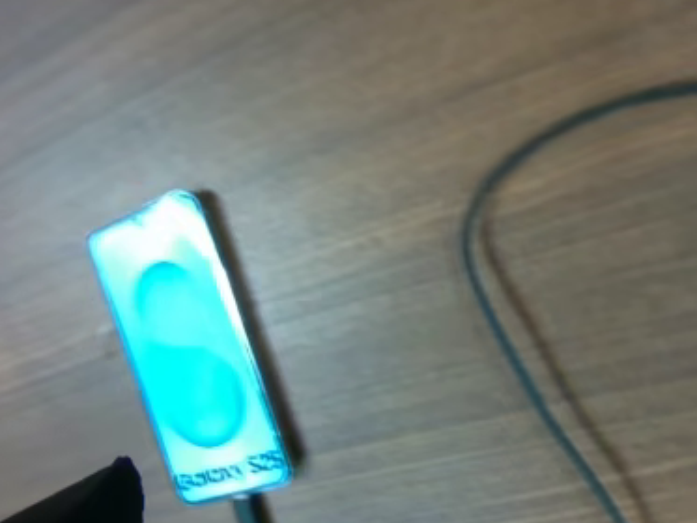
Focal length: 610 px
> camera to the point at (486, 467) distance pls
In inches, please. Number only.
10.1
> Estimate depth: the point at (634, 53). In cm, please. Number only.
22.3
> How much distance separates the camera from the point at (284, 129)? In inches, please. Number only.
11.2
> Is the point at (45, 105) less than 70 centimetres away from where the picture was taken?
Yes.
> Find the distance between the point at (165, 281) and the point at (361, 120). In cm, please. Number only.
12.4
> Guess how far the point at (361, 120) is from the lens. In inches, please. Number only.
10.6
